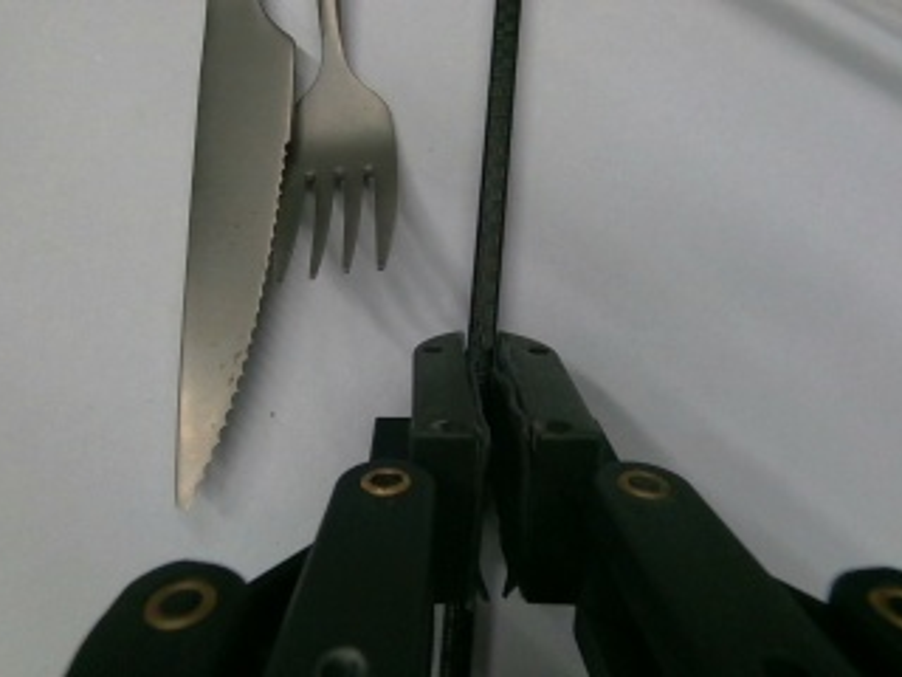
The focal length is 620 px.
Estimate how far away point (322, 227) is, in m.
0.120
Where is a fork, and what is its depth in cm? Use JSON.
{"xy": [345, 136], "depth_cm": 12.3}
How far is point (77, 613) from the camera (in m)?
0.099
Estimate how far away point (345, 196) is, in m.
0.121
